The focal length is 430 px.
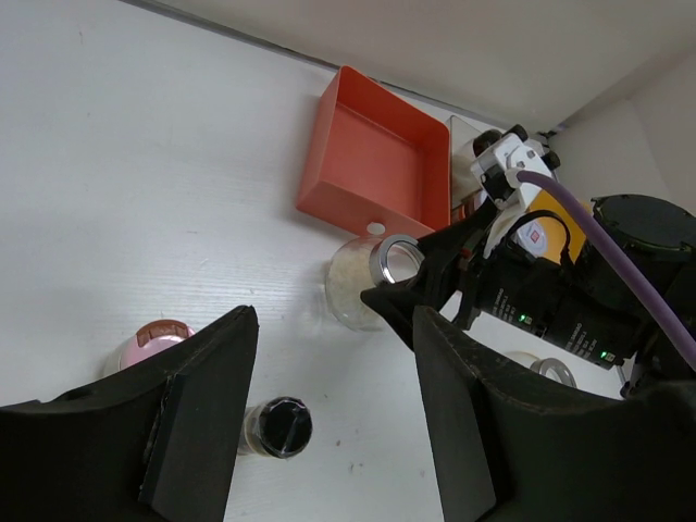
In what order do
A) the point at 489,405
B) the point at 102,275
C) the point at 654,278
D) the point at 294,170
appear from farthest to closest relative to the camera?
the point at 294,170 > the point at 102,275 > the point at 654,278 > the point at 489,405

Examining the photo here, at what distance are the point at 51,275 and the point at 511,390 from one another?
0.379 m

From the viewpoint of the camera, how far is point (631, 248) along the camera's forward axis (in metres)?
0.242

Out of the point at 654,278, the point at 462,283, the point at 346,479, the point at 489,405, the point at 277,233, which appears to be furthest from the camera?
the point at 277,233

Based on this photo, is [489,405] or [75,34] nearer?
[489,405]

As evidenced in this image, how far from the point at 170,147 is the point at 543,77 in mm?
646

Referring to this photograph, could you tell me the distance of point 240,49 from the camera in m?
0.532

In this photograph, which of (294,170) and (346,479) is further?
(294,170)

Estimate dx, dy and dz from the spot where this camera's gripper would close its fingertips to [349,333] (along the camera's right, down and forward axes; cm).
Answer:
(0.4, 5.7, 32.1)

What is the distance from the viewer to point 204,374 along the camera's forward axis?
9.5 centimetres

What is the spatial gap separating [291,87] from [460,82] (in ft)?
1.050

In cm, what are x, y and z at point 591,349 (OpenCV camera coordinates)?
(16.5, 5.7, 29.0)

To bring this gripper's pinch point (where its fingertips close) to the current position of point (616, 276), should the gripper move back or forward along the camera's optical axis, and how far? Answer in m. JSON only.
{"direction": "forward", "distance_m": 0.105}

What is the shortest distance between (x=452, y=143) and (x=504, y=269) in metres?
0.348

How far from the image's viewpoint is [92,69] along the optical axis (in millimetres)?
420

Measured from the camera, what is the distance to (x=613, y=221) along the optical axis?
249 mm

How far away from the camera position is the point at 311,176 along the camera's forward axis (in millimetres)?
470

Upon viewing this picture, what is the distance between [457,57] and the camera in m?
0.660

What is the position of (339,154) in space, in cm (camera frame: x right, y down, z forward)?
(-1.5, -14.6, 55.3)

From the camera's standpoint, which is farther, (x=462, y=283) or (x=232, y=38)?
(x=232, y=38)

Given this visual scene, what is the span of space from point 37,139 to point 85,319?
168 millimetres

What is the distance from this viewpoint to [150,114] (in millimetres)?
435

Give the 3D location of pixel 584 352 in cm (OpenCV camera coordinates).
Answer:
(16.3, 6.0, 29.5)

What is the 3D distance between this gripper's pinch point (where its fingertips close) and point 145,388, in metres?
0.080

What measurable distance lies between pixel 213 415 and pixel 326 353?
1.150 ft

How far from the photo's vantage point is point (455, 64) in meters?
0.677

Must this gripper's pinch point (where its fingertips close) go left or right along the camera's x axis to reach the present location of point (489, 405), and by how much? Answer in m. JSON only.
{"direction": "right", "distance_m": 0.028}
